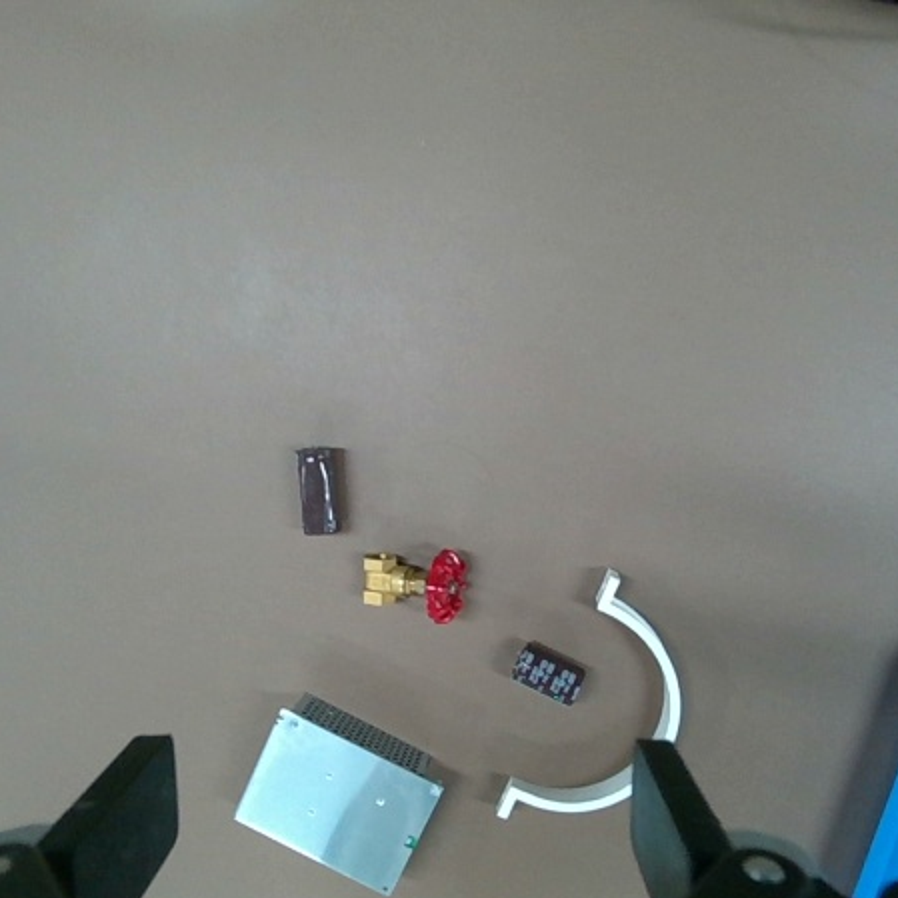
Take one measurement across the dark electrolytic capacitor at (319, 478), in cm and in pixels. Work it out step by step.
Actual span ≈ 6.3 cm
Edges: (319, 447), (319, 535)
Span in the image = 535 - 447 = 88 px
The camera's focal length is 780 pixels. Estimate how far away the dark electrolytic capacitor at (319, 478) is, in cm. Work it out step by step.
Depth = focal length * actual span / span in the image = 780 * 6.3 / 88 = 55.8 cm
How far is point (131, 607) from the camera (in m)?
0.602
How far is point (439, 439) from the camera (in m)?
0.561
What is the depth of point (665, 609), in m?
0.557
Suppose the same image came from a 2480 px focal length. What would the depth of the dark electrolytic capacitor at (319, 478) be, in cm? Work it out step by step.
Depth = focal length * actual span / span in the image = 2480 * 6.3 / 88 = 177.5 cm
